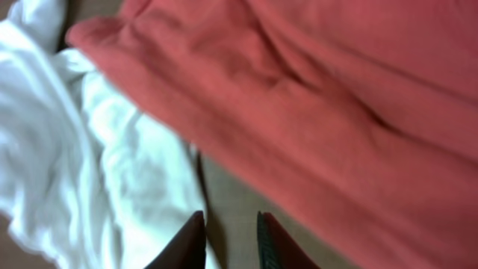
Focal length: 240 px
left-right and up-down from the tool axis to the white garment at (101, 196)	112 millimetres to the left and 59 millimetres down
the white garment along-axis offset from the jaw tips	86 millimetres
